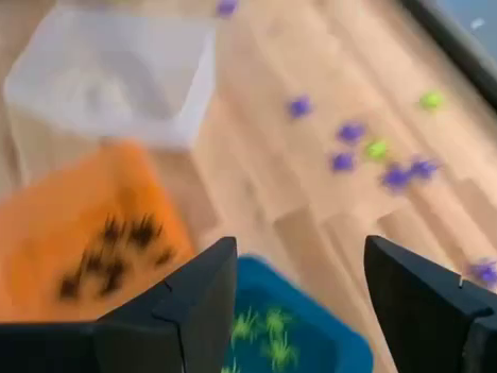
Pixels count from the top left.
<question>Going to the purple spider at [484, 271] after the bright green spider at [279, 351], would the gripper head left or right?</question>
<answer>Right.</answer>
<question>In the camera image, which side of the purple spider at [484, 271], right or left, is the one nearer the gripper?</question>
<answer>Left.</answer>
<question>If this photo were flipped upside down, would the purple spider at [484, 271] appear above the bright green spider at [279, 351]?</question>
<answer>No.</answer>
